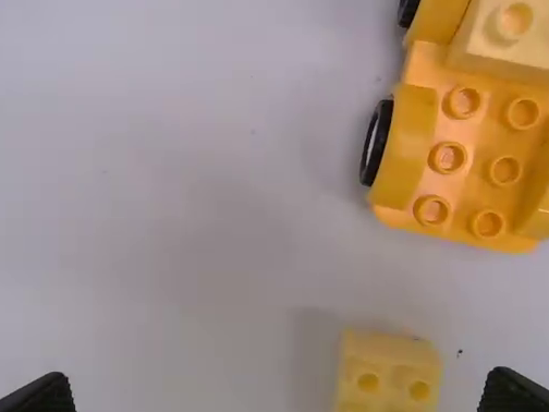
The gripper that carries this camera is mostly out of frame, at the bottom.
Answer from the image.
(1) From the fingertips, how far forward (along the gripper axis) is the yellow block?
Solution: ~3.2 centimetres.
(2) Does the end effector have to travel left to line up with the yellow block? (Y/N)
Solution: N.
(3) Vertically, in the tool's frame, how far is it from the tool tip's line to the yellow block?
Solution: Down 3.5 centimetres.
